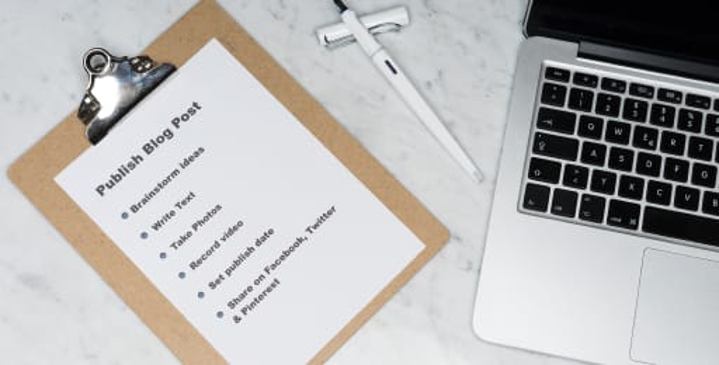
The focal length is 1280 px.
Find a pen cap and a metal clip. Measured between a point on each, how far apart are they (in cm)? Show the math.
Pen cap: at (370, 23), depth ≈ 87.0 cm
Metal clip: at (115, 89), depth ≈ 85.6 cm
Difference in the image plane ≈ 17.6 cm
Depth difference = 87.0 - 85.6 = 1.4 cm
Total distance = √(difference in the image plane² + depth difference²) = √(17.6² + 1.4²) = 17.7 cm
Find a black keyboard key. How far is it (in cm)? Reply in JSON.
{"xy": [555, 146], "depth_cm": 84.5}
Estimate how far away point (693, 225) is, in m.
0.838
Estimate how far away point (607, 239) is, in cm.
83.7
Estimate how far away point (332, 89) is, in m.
0.872
